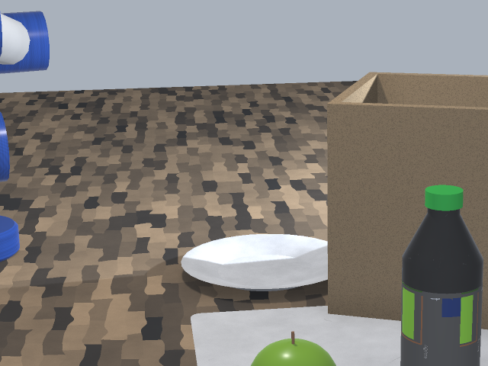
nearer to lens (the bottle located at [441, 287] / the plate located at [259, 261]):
the bottle
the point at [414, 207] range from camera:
106 centimetres
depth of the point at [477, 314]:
87 centimetres
